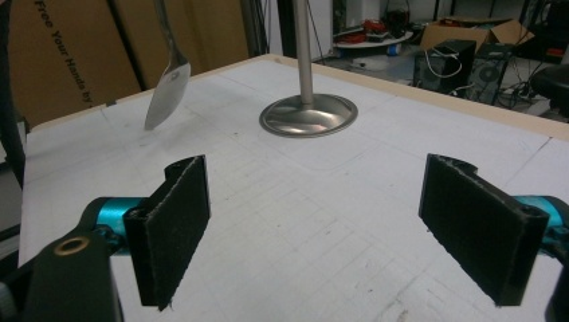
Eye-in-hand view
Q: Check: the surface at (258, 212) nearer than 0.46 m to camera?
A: Yes.
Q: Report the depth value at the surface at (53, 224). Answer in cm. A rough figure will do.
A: Depth: 30 cm.
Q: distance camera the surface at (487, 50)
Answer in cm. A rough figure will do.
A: About 158 cm from the camera.
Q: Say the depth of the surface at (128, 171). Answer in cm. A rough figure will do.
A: The depth is 37 cm.
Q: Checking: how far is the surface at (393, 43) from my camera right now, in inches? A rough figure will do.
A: 107 in from the camera.
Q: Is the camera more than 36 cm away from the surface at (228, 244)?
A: No.
